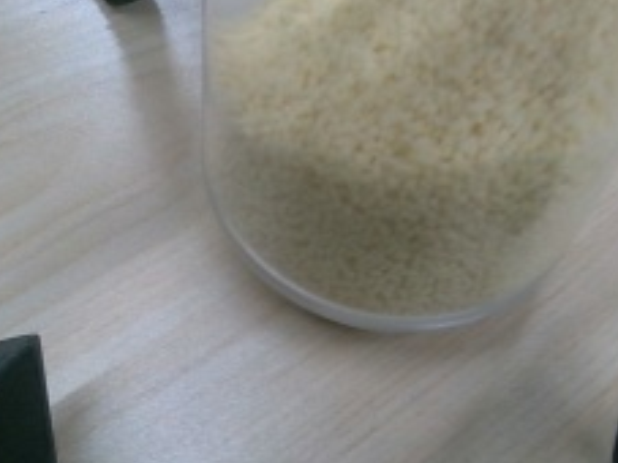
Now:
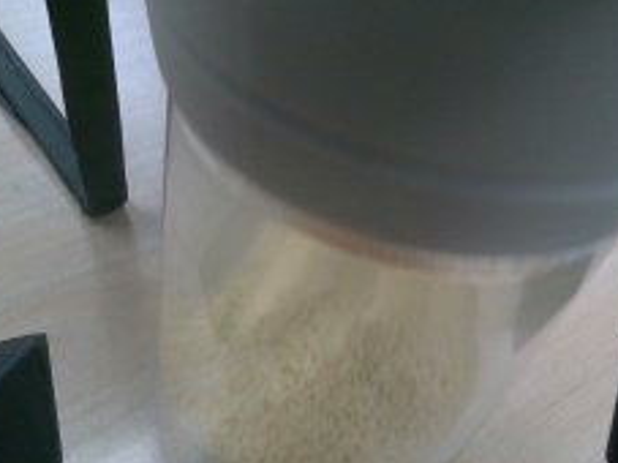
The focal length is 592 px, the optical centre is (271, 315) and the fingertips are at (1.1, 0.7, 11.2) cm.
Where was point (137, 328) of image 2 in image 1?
[176, 114]
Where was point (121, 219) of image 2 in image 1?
[148, 6]
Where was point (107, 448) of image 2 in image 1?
[147, 241]
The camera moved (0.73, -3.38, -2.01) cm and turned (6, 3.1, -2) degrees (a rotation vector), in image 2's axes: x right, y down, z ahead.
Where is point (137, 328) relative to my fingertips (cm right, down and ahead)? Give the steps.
Match in image 1: (176, 114)
Lens distortion: small
With the camera's turn undone = (176, 114) rotated by (-6, -3.1, 2) degrees = (152, 176)
Shift in y = 176 - 328 = -152 px
Pixels from centre = 176 - 315 = -139 px
Depth = (focal length * move down - pixels from centre * move ahead) / shift = (592 * (-3.38) - (-139) * (-2.01)) / (-152) = (-2000.96 - 279.39) / (-152) = -2280.35 / (-152) = 15.0 cm
Right of the camera = (x - centre x) * depth / focal length = (137 - 271) * 15.0 / 592 = -3.4 cm
Down from the camera = (y - centre y) * depth / focal length = (328 - 315) * 15.0 / 592 = 0.3 cm
From the fingertips = (right, down, depth) - fingertips = (-3.4, 0.3, 15.0) - (1.1, 0.7, 11.2) = (-4.5, -0.4, 3.8) cm
Between the fingers? no
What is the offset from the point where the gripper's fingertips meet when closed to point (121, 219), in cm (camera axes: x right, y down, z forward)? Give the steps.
Match in image 1: (148, 6)
Lens distortion: small
With the camera's turn undone = (148, 6) rotated by (-6, -3.1, 2) degrees = (130, 74)
Shift in y = 74 - 219 = -145 px
Pixels from centre = 74 - 315 = -241 px
Depth = (focal length * move down - pixels from centre * move ahead) / shift = (592 * (-3.38) - (-241) * (-2.01)) / (-145) = (-2000.96 - 484.41) / (-145) = -2485.37 / (-145) = 17.1 cm
Right of the camera = (x - centre x) * depth / focal length = (121 - 271) * 17.1 / 592 = -4.3 cm
Down from the camera = (y - centre y) * depth / focal length = (219 - 315) * 17.1 / 592 = -2.8 cm
From the fingertips = (right, down, depth) - fingertips = (-4.3, -2.8, 17.1) - (1.1, 0.7, 11.2) = (-5.4, -3.5, 5.9) cm
Between the fingers? no
